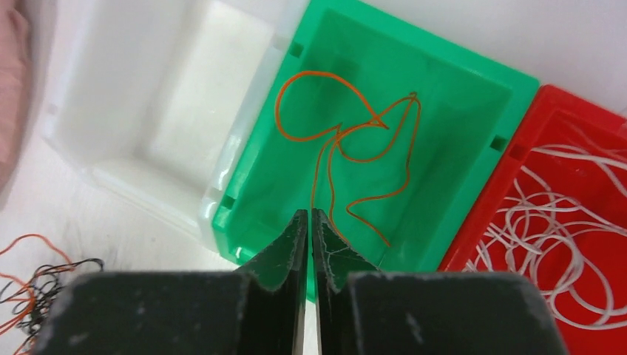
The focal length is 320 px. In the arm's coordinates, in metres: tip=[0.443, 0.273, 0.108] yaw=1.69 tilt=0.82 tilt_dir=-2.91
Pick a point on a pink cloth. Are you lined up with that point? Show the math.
Pink cloth: at (16, 117)
Going straight down, the gripper lands at: (325, 190)
Offset right in the picture ≈ -0.258 m
Offset up in the picture ≈ 0.059 m
Picture right, in the arm's axes = (cos(yaw), sin(yaw)) = (cos(1.69), sin(1.69)) = (-0.119, 0.993)
Picture up, in the arm's axes = (-sin(yaw), cos(yaw)) = (-0.993, -0.119)
Move = offset right × picture right + offset up × picture up = -0.258 × (-0.119, 0.993) + 0.059 × (-0.993, -0.119) = (-0.028, -0.263) m
New position = tip + move = (0.443, 0.273) + (-0.028, -0.263) = (0.415, 0.010) m
Distance to move = √((-0.028)² + (-0.263)²) = 0.264 m
Lined up (within 0.02 m)? 0.264 ≥ 0.02, so no
